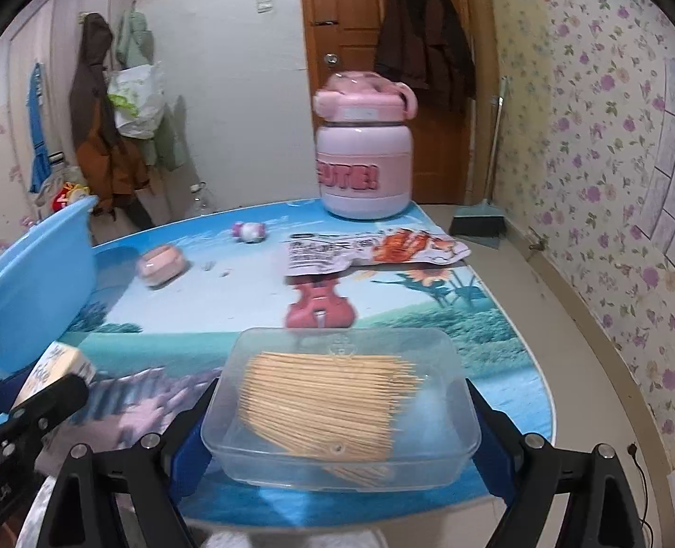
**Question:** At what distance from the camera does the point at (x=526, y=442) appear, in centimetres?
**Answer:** 5.9 centimeters.

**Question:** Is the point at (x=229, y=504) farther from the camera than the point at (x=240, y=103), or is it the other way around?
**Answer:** The point at (x=240, y=103).

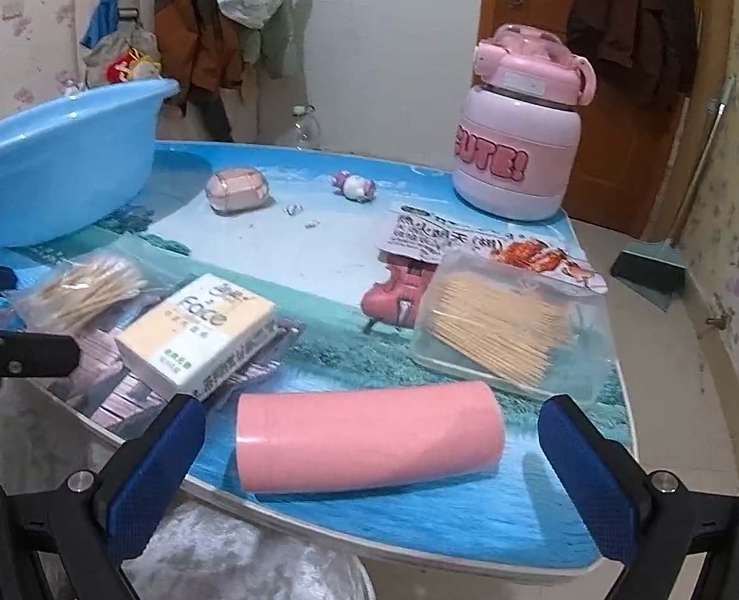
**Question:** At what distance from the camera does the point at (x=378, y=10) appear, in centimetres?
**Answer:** 127.9 centimeters.

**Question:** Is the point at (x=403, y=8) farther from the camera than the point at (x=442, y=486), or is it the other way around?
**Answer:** The point at (x=403, y=8).

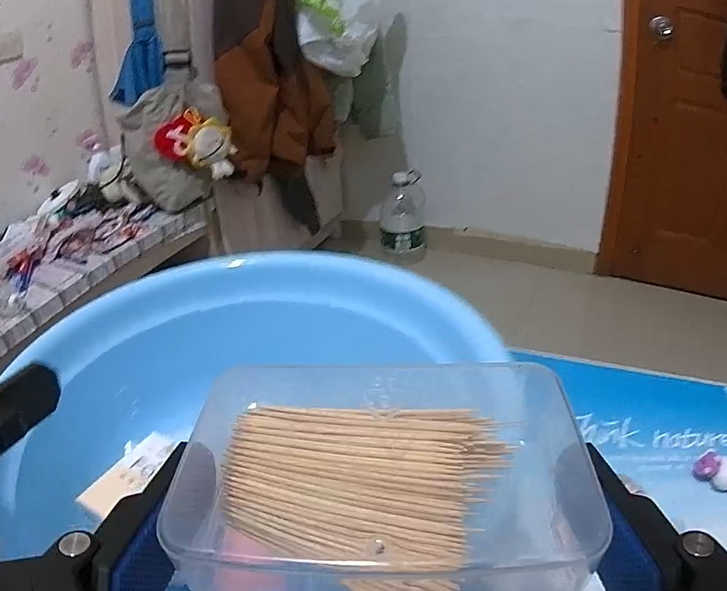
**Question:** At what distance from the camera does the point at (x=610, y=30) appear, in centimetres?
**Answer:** 111.5 centimeters.

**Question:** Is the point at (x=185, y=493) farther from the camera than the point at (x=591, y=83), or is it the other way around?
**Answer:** The point at (x=591, y=83).

